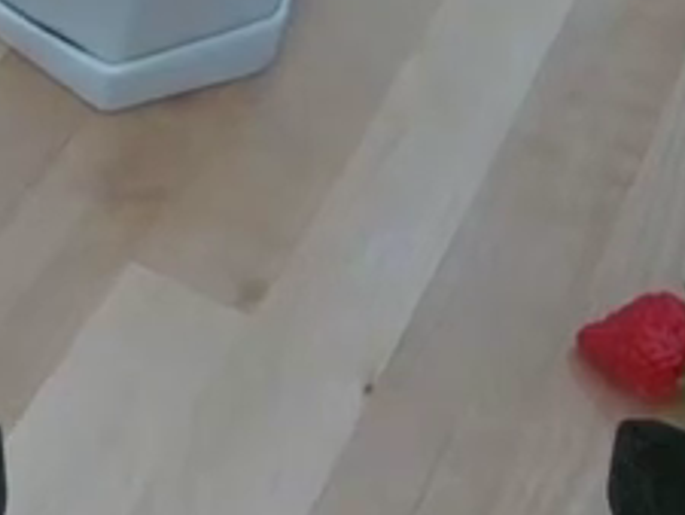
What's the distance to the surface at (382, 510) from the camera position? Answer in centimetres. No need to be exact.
approximately 30 cm
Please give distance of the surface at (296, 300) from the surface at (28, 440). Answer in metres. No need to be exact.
approximately 0.10 m
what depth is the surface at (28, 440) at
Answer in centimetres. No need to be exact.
approximately 30 cm
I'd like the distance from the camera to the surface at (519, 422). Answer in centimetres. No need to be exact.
approximately 32 cm
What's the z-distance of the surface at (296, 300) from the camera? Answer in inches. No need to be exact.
approximately 13 in
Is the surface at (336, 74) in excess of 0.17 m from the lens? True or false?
true
